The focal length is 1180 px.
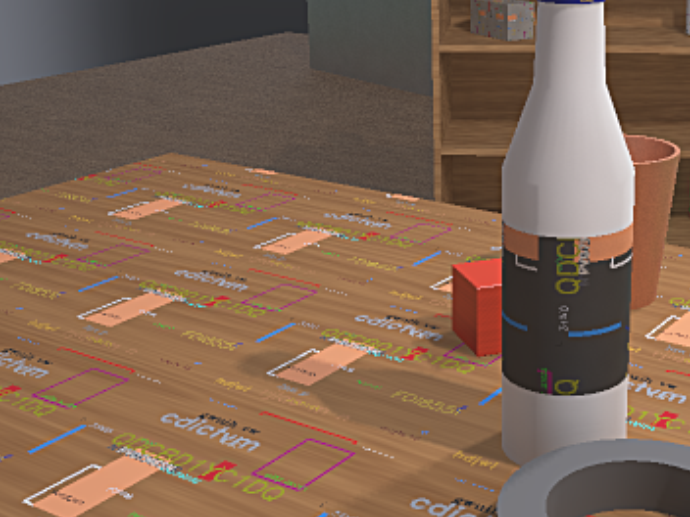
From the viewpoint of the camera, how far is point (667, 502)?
1.647 ft

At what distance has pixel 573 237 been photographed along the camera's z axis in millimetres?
503

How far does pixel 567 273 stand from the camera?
50.8cm

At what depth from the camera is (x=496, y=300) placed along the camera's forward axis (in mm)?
661

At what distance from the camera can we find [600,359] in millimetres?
524

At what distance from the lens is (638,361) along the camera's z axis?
25.67 inches

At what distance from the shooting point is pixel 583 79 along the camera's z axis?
0.494m
